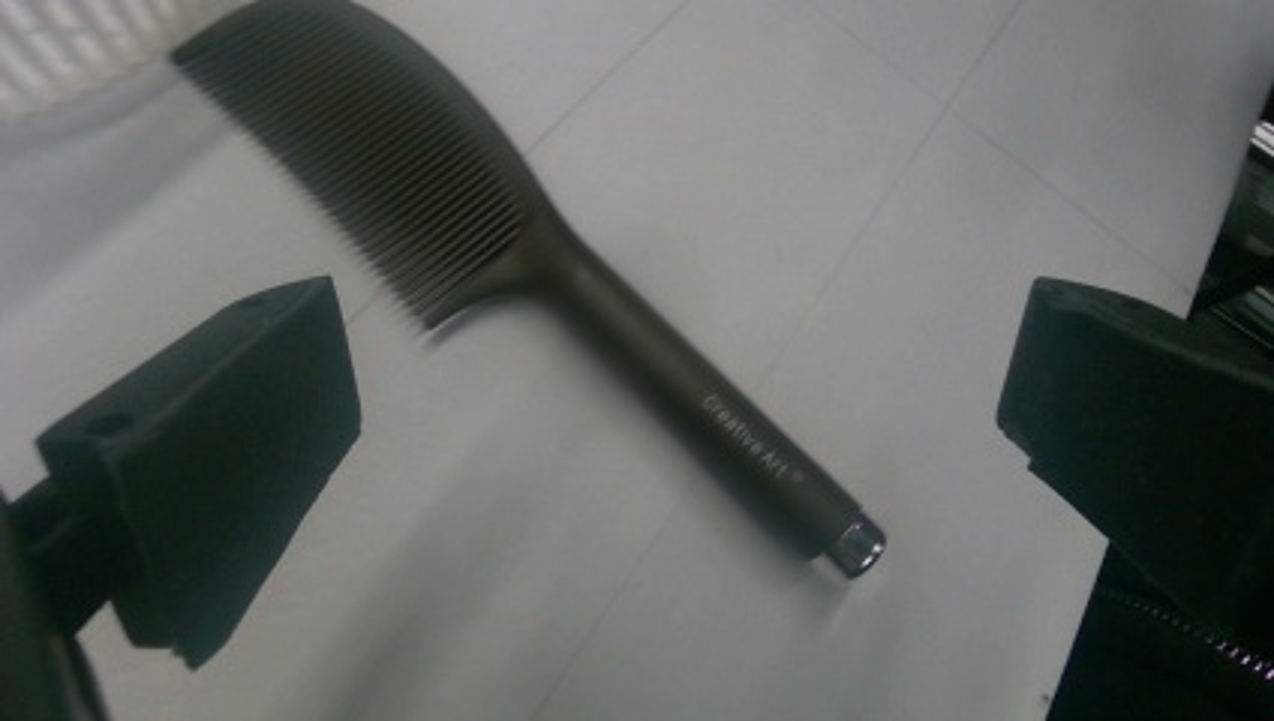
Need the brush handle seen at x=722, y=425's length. 0.105 m.
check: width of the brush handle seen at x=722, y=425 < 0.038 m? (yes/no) Yes.
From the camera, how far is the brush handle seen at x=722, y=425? 0.154 m.
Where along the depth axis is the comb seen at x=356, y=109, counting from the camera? 0.173 m.
